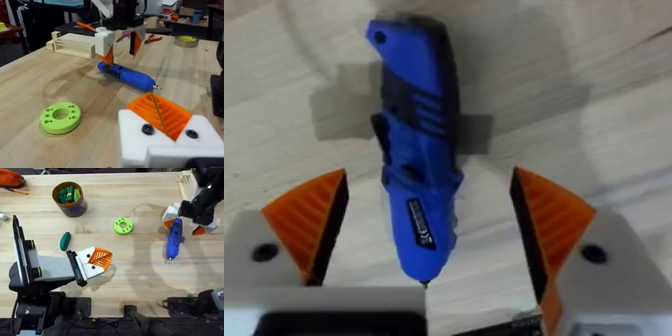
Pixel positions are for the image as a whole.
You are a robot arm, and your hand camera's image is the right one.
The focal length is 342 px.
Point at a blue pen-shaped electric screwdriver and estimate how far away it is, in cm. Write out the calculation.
Location: (416, 160)
Edge pixels: (382, 152), (455, 148)
Size in pixels = sqrt((455 - 382)**2 + (152 - 148)**2) = 73 px
Real size ~ 4.6 cm
Distance from the camera = focal length * real size / size in pixels = 342 * 4.6 / 73 = 21.6 cm
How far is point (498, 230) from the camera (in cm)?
30.3
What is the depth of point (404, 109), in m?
0.197
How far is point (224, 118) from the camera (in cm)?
23.6
